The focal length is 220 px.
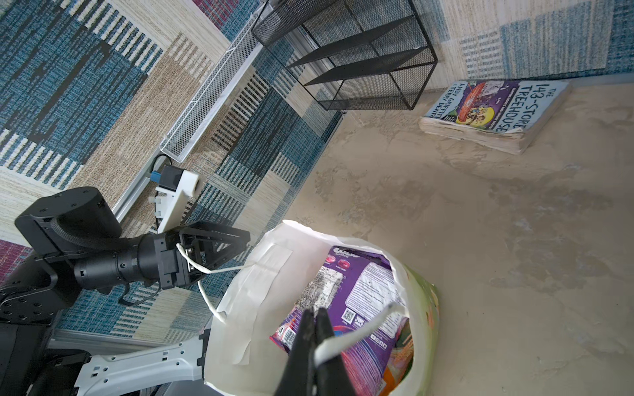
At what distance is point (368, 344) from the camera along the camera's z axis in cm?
22.2

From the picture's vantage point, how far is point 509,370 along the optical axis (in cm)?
27.5

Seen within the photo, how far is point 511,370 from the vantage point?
274mm

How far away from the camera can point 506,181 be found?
0.369 meters

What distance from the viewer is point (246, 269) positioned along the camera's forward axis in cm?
28.3

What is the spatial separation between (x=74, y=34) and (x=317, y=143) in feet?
2.204

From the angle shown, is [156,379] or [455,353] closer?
[455,353]

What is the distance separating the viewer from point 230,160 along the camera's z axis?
2.345 ft

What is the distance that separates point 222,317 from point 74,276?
0.190m

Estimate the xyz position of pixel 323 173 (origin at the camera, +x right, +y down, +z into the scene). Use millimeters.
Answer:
(33, -67, 730)

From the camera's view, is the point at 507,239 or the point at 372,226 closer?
the point at 507,239

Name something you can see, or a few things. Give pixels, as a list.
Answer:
- white cord handle (360, 334)

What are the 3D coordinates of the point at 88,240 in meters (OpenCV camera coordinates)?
(-0.260, 0.049, 0.256)

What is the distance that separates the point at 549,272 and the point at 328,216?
0.426 metres

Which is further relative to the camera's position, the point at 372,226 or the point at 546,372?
the point at 372,226

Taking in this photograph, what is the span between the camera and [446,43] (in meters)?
0.477

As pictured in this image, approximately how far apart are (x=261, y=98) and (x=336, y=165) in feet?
1.043

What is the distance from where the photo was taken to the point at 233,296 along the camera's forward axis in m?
0.279
